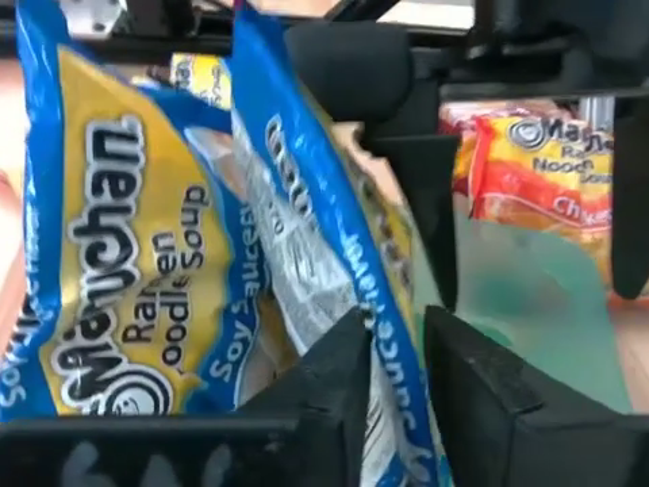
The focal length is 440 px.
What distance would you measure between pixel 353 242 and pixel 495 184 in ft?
0.572

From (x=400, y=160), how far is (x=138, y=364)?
100mm

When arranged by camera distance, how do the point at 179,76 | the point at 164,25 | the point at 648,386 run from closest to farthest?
the point at 648,386, the point at 179,76, the point at 164,25

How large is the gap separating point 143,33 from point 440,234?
340 millimetres

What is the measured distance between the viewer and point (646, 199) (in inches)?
6.16

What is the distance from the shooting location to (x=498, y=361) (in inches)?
2.84

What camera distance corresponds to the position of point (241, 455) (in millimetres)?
36

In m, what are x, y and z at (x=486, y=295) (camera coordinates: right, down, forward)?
(0.093, 0.030, 0.245)

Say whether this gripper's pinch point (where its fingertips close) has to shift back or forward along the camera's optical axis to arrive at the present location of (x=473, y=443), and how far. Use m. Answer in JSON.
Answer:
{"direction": "back", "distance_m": 0.042}

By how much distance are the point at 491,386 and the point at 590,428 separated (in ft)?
0.083

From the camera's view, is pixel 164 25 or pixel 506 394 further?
pixel 164 25

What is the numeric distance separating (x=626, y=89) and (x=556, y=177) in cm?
10.1

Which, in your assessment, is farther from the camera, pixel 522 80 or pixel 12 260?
pixel 12 260

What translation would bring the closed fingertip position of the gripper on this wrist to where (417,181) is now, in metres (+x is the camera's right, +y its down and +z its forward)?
(0.013, -0.041, 0.037)

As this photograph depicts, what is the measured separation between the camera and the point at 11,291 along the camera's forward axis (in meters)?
0.227

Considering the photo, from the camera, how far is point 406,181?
5.73 inches

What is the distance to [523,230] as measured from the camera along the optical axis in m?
0.230

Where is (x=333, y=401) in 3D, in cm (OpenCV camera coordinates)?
(0.1, 2.2, 6.1)

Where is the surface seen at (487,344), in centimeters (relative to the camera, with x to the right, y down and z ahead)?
(3.1, 1.9, 8.0)

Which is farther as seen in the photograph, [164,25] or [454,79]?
[164,25]

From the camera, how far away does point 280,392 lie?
0.064 meters

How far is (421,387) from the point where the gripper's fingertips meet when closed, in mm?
17

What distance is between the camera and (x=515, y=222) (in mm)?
232

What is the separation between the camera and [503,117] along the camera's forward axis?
0.257 metres

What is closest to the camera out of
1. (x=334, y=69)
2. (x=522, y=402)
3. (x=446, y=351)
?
(x=522, y=402)

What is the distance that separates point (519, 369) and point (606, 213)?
0.689ft

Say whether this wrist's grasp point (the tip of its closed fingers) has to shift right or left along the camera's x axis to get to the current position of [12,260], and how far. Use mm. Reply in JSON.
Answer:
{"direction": "left", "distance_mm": 180}
